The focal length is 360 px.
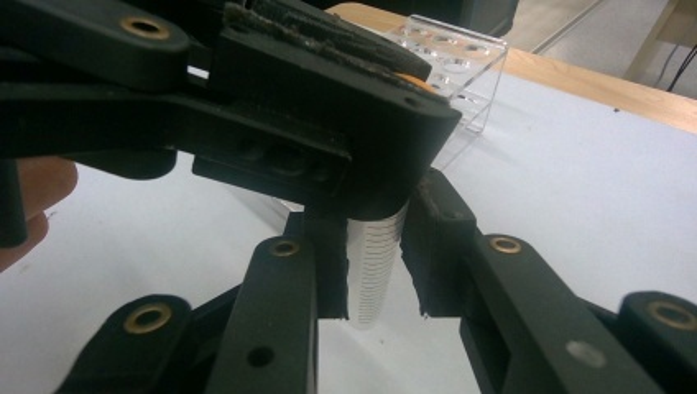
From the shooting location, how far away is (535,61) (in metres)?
0.403

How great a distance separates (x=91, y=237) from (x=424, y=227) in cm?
22.9

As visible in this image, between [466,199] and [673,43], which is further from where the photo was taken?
[673,43]

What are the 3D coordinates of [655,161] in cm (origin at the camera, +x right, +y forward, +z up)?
(22.3, 25.8, 2.5)

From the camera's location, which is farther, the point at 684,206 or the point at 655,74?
the point at 655,74

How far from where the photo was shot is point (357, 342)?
0.178 m

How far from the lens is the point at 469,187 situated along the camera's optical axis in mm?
245

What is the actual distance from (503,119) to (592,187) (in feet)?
0.291

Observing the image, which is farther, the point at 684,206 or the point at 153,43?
the point at 684,206

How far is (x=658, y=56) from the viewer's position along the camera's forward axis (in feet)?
3.996

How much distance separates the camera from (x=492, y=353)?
0.264 feet

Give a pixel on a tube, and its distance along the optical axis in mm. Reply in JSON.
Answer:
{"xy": [373, 266], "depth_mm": 112}

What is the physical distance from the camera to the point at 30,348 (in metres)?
0.180

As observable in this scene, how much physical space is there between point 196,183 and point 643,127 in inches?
13.80

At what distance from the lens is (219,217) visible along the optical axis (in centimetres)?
23.5

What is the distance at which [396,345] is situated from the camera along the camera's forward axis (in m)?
0.176

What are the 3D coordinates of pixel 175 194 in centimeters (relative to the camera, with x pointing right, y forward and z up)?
(-12.2, 25.0, 0.2)
